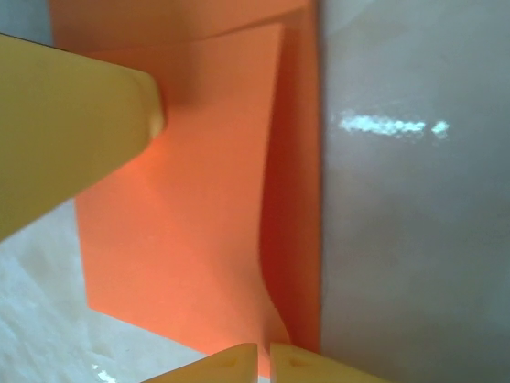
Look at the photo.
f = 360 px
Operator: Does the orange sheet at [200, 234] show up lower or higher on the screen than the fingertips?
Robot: higher
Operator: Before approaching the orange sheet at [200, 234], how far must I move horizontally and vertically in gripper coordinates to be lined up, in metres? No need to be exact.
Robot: left: 0.02, up: 0.03
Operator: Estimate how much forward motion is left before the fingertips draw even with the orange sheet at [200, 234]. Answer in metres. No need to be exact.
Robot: 0.02
